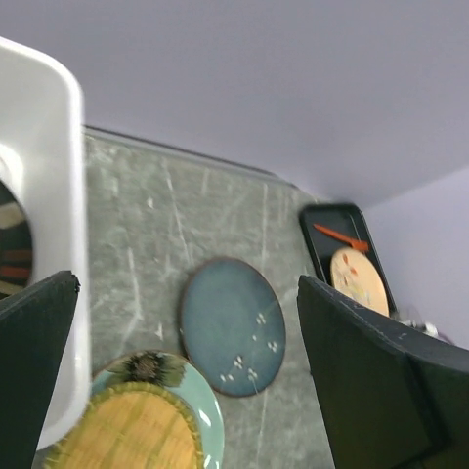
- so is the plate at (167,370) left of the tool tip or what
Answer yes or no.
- yes
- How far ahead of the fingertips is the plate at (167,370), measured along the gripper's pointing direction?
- 86 mm
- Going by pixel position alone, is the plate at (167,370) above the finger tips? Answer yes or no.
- no
